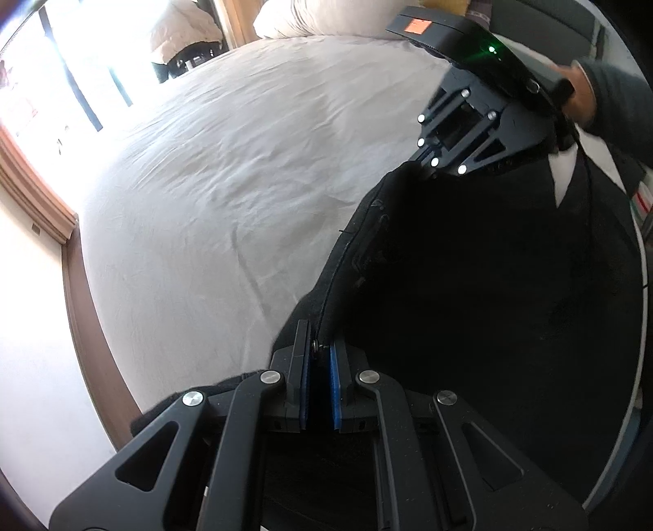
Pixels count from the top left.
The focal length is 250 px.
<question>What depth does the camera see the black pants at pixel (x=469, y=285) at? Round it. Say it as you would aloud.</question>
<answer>Eighteen centimetres</answer>
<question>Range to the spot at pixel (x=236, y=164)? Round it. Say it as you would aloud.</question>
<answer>Thirty centimetres</answer>
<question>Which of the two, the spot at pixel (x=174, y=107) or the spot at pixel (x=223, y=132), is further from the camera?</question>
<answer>The spot at pixel (x=174, y=107)</answer>
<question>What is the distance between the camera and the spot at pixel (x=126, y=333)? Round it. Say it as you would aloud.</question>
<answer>Twenty centimetres</answer>
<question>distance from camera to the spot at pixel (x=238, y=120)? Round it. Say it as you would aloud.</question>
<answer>Thirty-eight centimetres</answer>
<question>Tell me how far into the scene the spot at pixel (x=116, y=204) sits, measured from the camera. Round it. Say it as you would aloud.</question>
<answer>Thirty-two centimetres</answer>
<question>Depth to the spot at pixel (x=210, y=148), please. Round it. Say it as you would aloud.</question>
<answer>Thirty-four centimetres</answer>
